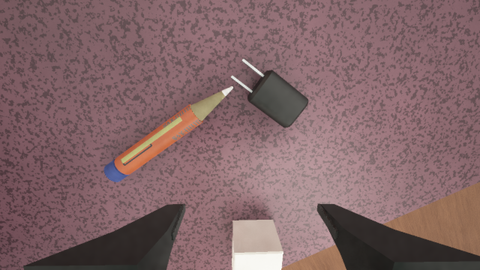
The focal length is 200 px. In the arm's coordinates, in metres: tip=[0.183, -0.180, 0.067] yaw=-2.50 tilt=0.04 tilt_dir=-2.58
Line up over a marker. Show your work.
Marker: at (162, 137)
Where the gripper would land: (243, 162)
Offset right in the picture ≈ -0.058 m
Offset up in the picture ≈ 0.026 m
Picture right, in the arm's axes = (cos(yaw), sin(yaw)) = (cos(-2.50), sin(-2.50)) = (-0.801, -0.598)
Picture up, in the arm's axes = (-sin(yaw), cos(yaw)) = (0.598, -0.801)
Move = offset right * picture right + offset up * picture up = -0.058 * (-0.801, -0.598) + 0.026 * (0.598, -0.801) = (0.062, 0.014) m
New position = tip + move = (0.183, -0.180) + (0.062, 0.014) = (0.245, -0.166) m
Length of the move = sqrt(0.062^2 + 0.014^2) = 0.064 m
Lined up to begin with (within 0.02 m)? 0.064 >= 0.02, so no
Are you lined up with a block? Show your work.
Block: at (256, 245)
Where the gripper would land: (243, 162)
Offset right in the picture ≈ 0.009 m
Offset up in the picture ≈ -0.054 m
Picture right, in the arm's axes = (cos(yaw), sin(yaw)) = (cos(-2.50), sin(-2.50)) = (-0.801, -0.598)
Picture up, in the arm's axes = (-sin(yaw), cos(yaw)) = (0.598, -0.801)
Move = offset right * picture right + offset up * picture up = 0.009 * (-0.801, -0.598) + (-0.054) * (0.598, -0.801) = (-0.040, 0.038) m
New position = tip + move = (0.183, -0.180) + (-0.040, 0.038) = (0.143, -0.142) m
Length of the move = sqrt((-0.040)^2 + 0.038^2) = 0.055 m
Lined up (within 0.02 m)? 0.055 >= 0.02, so no
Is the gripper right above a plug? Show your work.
Plug: at (275, 97)
Where the gripper would land: (243, 162)
Offset right in the picture ≈ 0.018 m
Offset up in the picture ≈ 0.055 m
Picture right, in the arm's axes = (cos(yaw), sin(yaw)) = (cos(-2.50), sin(-2.50)) = (-0.801, -0.598)
Picture up, in the arm's axes = (-sin(yaw), cos(yaw)) = (0.598, -0.801)
Move = offset right * picture right + offset up * picture up = 0.018 * (-0.801, -0.598) + 0.055 * (0.598, -0.801) = (0.018, -0.055) m
New position = tip + move = (0.183, -0.180) + (0.018, -0.055) = (0.201, -0.235) m
Length of the move = sqrt(0.018^2 + (-0.055)^2) = 0.058 m
Lined up (within 0.02 m)? 0.058 >= 0.02, so no
